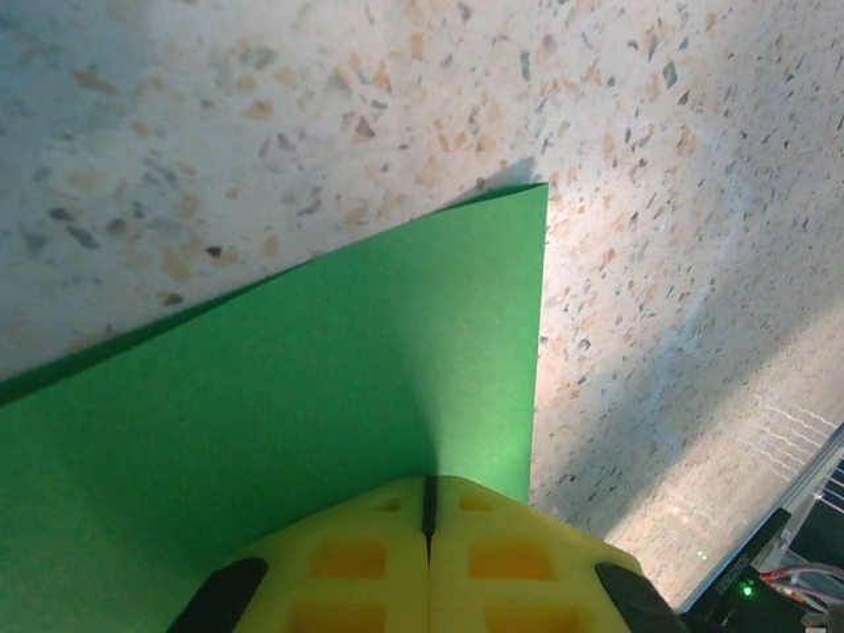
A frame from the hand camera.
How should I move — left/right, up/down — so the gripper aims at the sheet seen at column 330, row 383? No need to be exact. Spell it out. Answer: Left: one centimetre and up: three centimetres.
